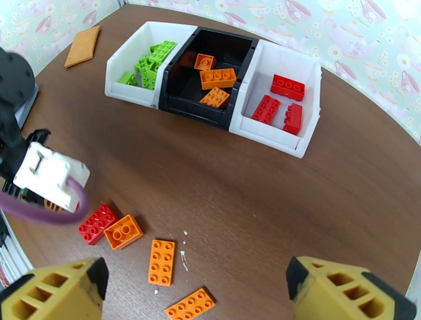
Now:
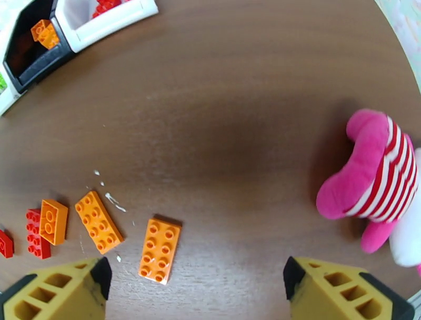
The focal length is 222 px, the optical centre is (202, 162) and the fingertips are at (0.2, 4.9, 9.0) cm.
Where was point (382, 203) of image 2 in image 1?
out of view
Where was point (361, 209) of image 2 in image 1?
out of view
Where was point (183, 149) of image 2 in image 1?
[251, 264]
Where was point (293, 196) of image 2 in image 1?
out of view
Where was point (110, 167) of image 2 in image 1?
[198, 237]
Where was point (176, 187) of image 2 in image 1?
[230, 281]
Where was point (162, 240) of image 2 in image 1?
[199, 303]
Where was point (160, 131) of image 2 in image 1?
[246, 243]
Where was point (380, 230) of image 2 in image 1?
out of view
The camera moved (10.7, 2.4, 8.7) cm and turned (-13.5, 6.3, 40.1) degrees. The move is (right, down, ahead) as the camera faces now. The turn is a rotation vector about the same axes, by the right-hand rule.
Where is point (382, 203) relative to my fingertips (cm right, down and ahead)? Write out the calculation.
Same point in image 1: out of view, so can't triangulate
Depth ~ 13.0 cm
Right of the camera ~ 14.9 cm
Down from the camera ~ 3.4 cm
Offset = (right, down, depth) - fingertips = (14.9, 3.4, 13.0) - (0.2, 4.9, 9.0) = (14.7, -1.5, 4.0) cm
Would the fingertips close on that exact spot? no
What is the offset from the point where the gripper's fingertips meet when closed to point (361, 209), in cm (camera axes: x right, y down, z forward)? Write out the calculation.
Same point in image 1: out of view, so can't triangulate
Depth ~ 13.9 cm
Right of the camera ~ 12.9 cm
Down from the camera ~ 3.8 cm
Offset = (right, down, depth) - fingertips = (12.9, 3.8, 13.9) - (0.2, 4.9, 9.0) = (12.7, -1.1, 4.9) cm
Would the fingertips close on that exact spot? no
